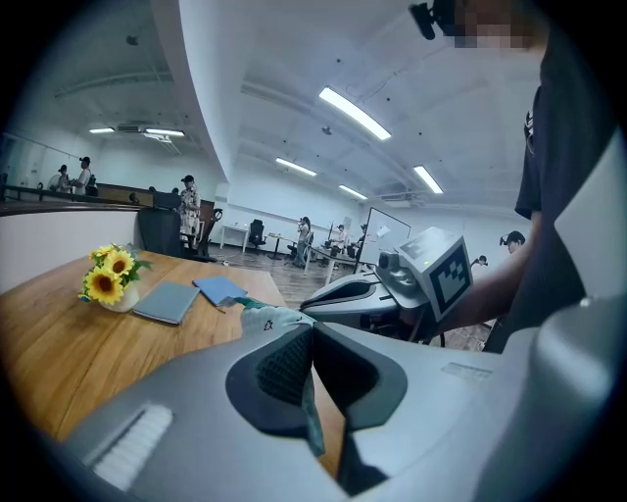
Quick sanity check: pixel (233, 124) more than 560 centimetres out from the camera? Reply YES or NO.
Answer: NO.
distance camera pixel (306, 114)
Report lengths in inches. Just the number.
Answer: 91.3
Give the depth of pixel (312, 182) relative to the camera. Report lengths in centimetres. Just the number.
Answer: 539.7
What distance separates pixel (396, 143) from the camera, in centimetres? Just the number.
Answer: 265.4
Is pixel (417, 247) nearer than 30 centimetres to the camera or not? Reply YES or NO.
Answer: YES.
